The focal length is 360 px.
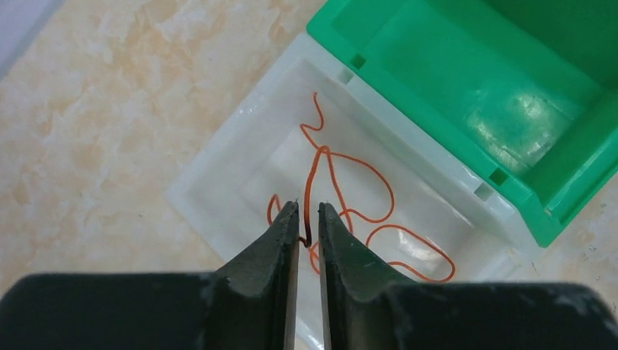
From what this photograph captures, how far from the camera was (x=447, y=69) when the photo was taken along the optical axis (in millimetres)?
250

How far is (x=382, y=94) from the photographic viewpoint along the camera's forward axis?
0.182m

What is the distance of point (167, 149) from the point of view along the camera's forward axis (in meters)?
0.290

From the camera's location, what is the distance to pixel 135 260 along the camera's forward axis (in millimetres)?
292

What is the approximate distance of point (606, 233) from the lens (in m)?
0.231

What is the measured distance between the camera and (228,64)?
28.3 cm

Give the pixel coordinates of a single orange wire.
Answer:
(343, 161)

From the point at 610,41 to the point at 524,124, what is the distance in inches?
2.49

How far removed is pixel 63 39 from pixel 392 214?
1.038 ft

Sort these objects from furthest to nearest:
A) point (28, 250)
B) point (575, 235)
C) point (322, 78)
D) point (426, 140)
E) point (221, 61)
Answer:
point (28, 250)
point (221, 61)
point (575, 235)
point (322, 78)
point (426, 140)

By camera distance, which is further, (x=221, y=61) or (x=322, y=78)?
(x=221, y=61)

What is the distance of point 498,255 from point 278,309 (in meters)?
0.171

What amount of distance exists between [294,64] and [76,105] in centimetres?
22.4

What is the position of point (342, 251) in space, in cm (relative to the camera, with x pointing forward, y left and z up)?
(9.9, -0.9, -2.1)

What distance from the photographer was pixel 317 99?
260 mm

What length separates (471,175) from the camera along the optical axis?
17.4cm

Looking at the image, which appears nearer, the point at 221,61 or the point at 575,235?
the point at 575,235

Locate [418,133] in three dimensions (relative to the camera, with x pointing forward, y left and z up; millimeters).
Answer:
(180, -54, 21)
